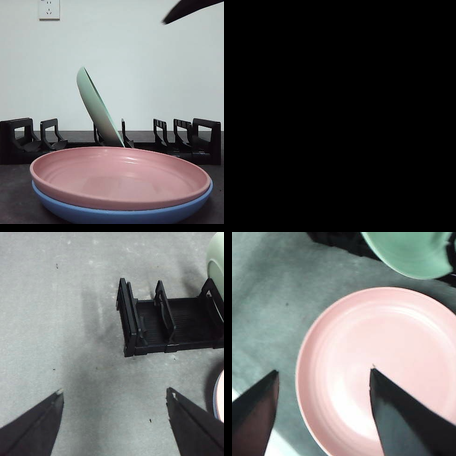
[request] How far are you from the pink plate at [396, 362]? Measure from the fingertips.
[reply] about 21 centimetres
